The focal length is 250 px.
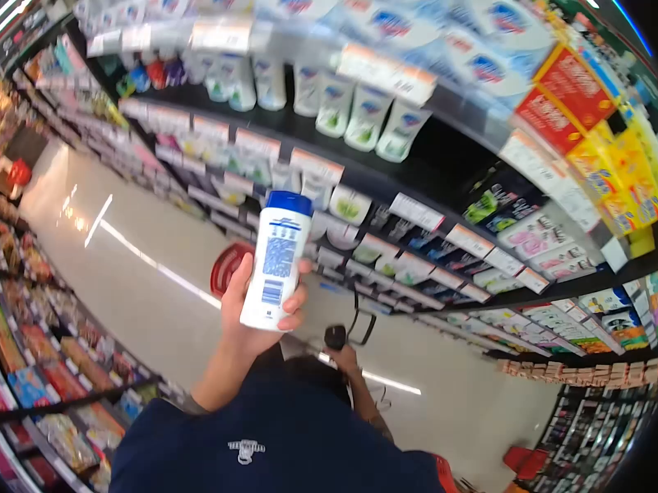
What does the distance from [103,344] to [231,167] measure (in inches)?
74.81

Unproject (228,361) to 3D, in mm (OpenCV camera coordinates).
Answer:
(-132, 157, 298)

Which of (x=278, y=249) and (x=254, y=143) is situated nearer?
(x=278, y=249)

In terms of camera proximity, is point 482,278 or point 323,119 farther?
point 482,278

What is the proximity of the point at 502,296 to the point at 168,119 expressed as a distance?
1043 millimetres

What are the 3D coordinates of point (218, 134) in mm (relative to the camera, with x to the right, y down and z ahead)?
(-224, -231, 445)

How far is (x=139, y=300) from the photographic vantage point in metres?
2.140

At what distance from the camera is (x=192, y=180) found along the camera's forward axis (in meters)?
0.864

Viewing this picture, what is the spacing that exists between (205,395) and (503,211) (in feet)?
1.825

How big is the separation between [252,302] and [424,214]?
32.2 cm

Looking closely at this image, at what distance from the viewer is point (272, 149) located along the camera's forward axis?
1.417 ft

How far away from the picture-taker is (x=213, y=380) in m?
0.306

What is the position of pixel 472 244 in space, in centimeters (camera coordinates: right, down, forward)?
(27.0, -0.2, 42.2)

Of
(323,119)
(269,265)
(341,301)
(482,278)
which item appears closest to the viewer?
(269,265)

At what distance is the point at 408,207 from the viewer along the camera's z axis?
1.384ft

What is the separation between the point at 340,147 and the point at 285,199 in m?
0.238

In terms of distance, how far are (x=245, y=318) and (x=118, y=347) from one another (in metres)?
2.011

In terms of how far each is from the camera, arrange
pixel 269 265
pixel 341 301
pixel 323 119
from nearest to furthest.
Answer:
1. pixel 269 265
2. pixel 323 119
3. pixel 341 301

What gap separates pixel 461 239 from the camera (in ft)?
1.398

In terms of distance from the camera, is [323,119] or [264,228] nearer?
[264,228]

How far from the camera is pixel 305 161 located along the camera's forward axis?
426mm

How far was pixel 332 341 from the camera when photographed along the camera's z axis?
69.5 cm

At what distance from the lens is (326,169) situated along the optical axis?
0.426m
